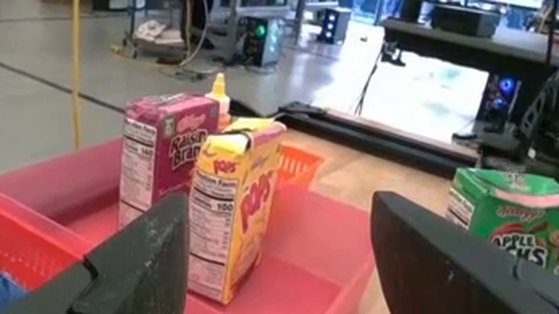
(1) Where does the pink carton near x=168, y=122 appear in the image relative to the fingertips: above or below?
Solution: above
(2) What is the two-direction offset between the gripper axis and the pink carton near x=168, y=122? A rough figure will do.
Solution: left by 6 cm, down by 8 cm
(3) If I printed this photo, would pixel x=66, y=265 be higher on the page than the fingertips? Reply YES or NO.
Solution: NO
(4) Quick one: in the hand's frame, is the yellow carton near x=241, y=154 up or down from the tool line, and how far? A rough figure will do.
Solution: down by 8 cm
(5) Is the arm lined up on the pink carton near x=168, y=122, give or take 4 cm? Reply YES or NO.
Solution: NO
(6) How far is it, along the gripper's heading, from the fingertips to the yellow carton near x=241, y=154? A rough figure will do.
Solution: 21 cm
